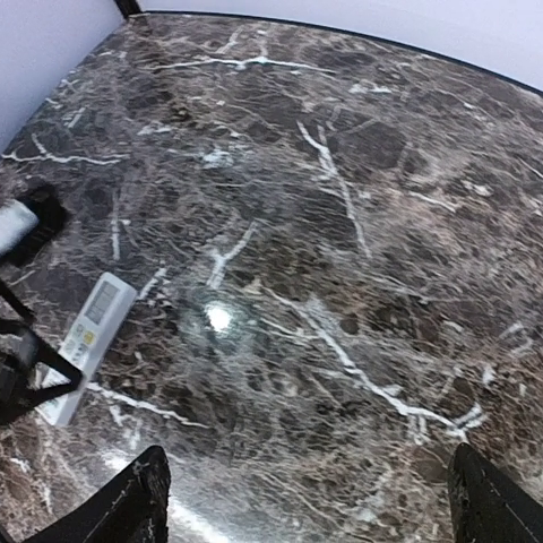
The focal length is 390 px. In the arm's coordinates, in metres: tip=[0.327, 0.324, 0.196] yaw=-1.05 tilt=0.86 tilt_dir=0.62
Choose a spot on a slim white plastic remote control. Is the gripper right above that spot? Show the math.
Slim white plastic remote control: pixel (87, 342)
Spot straight below the gripper: (337, 444)
Gap right in the image ≈ -0.214 m
Gap up in the image ≈ 0.073 m
Image right, in the arm's axes = (cos(yaw), sin(yaw)) = (cos(-1.05), sin(-1.05)) = (0.498, -0.867)
Image up, in the arm's axes = (-sin(yaw), cos(yaw)) = (0.867, 0.498)
Move = gap right * image right + gap up * image up = -0.214 * (0.498, -0.867) + 0.073 * (0.867, 0.498) = (-0.043, 0.222) m
Goal = tip + move = (0.327, 0.324) + (-0.043, 0.222) = (0.284, 0.546) m
Distance to move = sqrt((-0.043)^2 + 0.222^2) = 0.226 m
Lined up (within 0.02 m)? 0.226 >= 0.02, so no
